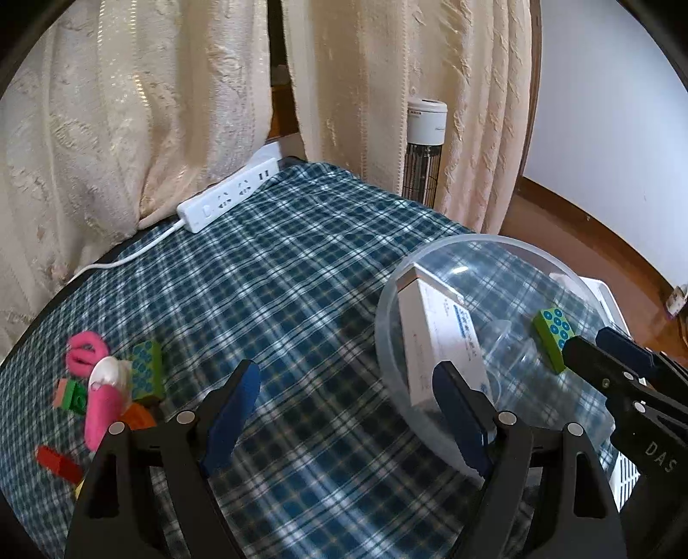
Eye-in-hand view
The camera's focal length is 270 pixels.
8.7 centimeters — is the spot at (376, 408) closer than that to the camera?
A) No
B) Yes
A
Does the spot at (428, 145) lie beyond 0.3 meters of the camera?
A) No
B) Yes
B
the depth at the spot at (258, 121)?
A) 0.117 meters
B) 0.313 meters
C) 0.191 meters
B
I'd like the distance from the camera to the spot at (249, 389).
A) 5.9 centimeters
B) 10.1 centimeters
B
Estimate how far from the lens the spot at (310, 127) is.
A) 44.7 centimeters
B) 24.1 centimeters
A
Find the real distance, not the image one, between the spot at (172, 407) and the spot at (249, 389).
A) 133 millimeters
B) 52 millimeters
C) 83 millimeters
A
